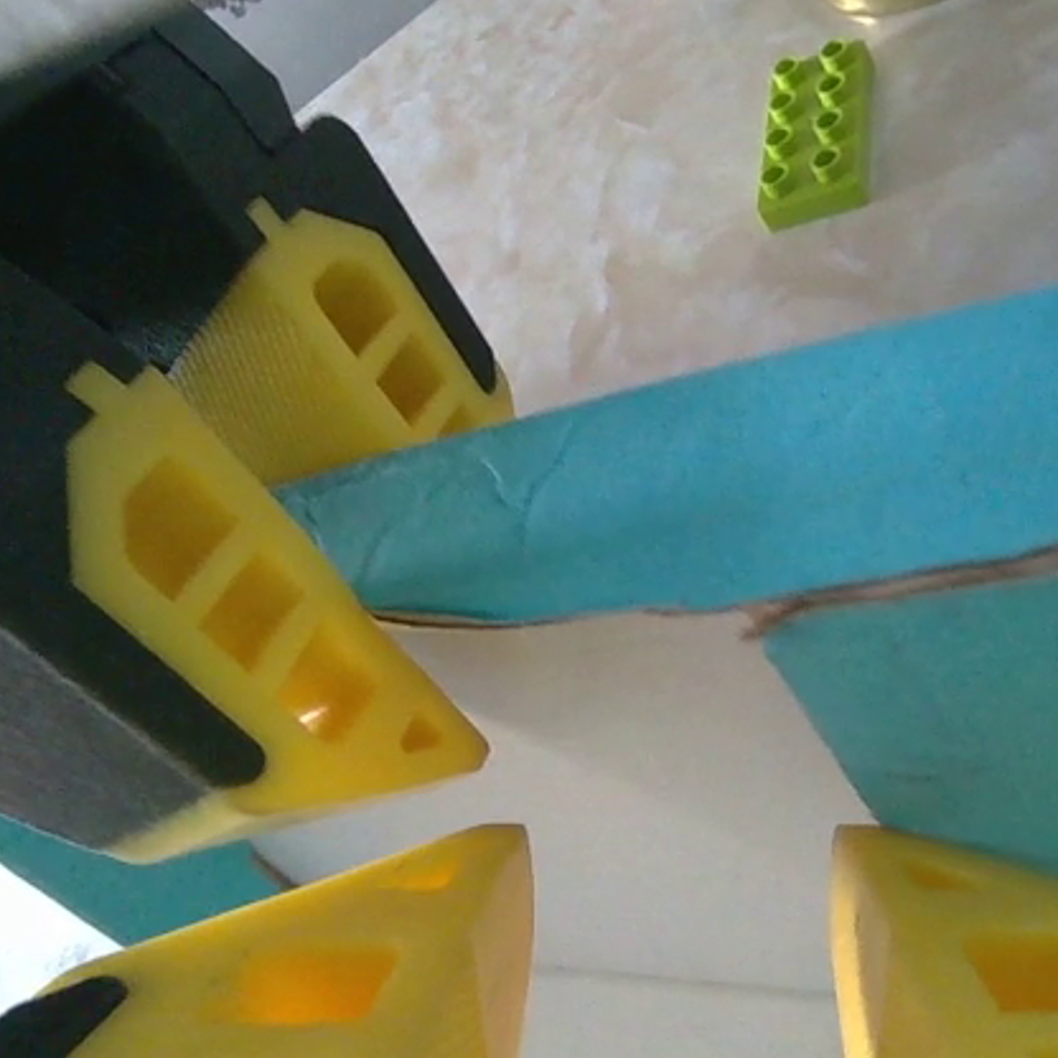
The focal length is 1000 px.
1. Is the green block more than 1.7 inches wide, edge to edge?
nope
